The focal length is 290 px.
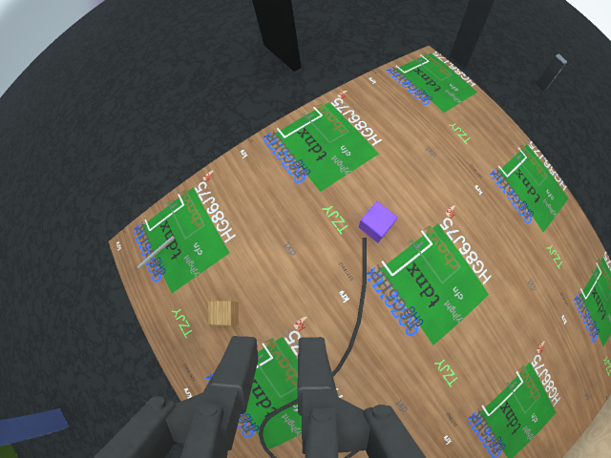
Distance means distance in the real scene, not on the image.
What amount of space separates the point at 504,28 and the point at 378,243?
2.33 metres

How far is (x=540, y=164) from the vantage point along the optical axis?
410 mm

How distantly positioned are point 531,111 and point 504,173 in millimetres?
1369

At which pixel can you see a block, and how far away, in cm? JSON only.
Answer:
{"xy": [377, 221], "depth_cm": 37.2}

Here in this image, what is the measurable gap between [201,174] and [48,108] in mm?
2589

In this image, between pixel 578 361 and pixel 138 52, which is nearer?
pixel 578 361

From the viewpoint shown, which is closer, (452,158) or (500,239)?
(500,239)

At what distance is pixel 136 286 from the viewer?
1.360 feet

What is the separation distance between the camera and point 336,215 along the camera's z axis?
41.8 cm

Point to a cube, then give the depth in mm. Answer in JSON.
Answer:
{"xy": [222, 313], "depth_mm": 359}

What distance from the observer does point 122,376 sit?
100.5 centimetres

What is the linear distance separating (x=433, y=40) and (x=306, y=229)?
5.626 ft

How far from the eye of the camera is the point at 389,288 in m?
0.38

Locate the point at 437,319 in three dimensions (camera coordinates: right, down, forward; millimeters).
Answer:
(186, 127, 362)

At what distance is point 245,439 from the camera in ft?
1.10

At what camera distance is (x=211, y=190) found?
449mm

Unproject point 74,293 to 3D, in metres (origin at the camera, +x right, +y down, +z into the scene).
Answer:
(-1.207, 0.337, 1.137)

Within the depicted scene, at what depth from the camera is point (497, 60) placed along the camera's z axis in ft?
4.33
